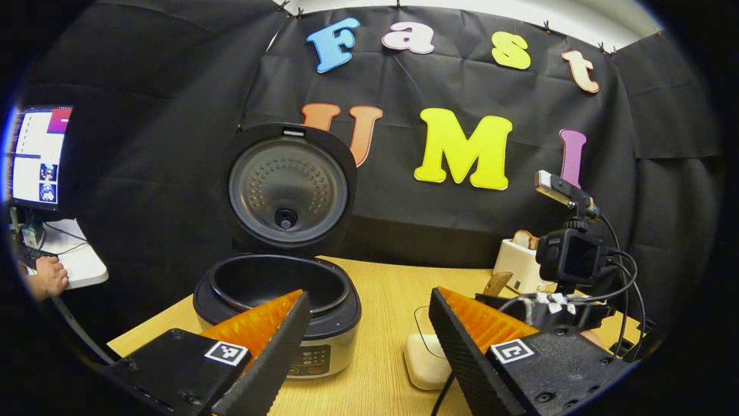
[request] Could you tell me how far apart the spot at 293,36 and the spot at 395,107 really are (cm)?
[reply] 67.5 cm
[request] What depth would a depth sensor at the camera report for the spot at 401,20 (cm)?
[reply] 71.7 cm
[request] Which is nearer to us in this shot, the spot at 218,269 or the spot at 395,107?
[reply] The spot at 218,269
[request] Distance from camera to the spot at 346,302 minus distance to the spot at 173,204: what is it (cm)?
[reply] -36.8 cm
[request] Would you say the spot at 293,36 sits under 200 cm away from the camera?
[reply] Yes
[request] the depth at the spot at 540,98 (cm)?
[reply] 62.8 cm
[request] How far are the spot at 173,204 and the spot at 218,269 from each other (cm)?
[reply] 62.2 cm
